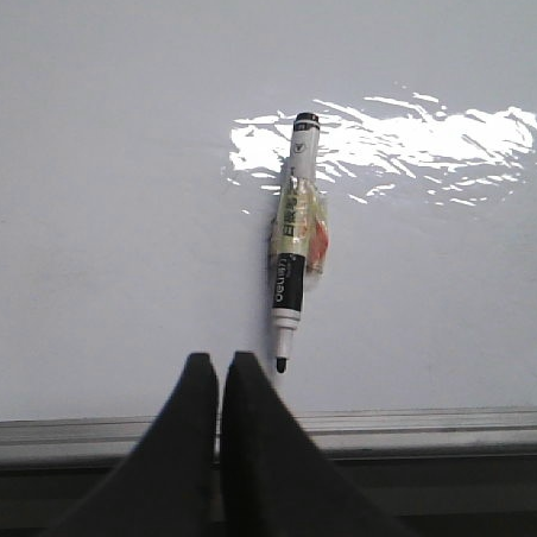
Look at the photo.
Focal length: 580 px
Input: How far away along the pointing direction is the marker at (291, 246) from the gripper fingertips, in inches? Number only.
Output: 7.0
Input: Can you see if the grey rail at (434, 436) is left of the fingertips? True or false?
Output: False
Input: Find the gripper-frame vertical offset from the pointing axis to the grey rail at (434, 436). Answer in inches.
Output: down 4.9
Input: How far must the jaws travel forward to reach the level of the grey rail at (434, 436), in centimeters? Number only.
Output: 13.7
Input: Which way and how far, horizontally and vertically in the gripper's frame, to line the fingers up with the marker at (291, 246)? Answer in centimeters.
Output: right 3.9 and down 4.1
